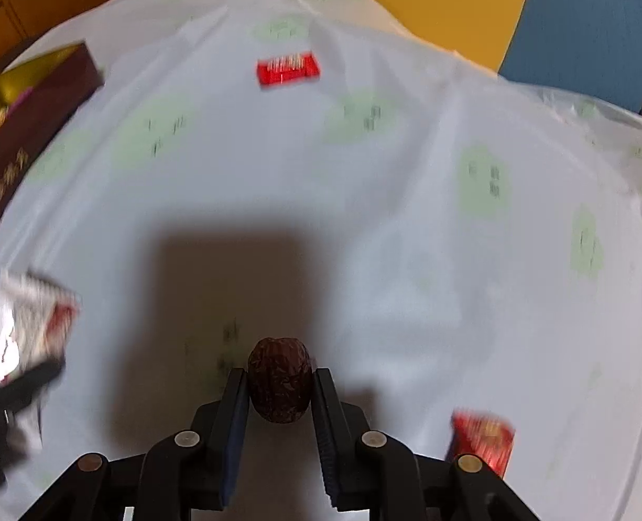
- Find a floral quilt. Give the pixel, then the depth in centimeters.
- This image doesn't seem to have a floral quilt in it.
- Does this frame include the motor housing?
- no
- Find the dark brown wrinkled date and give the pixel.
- x=280, y=390
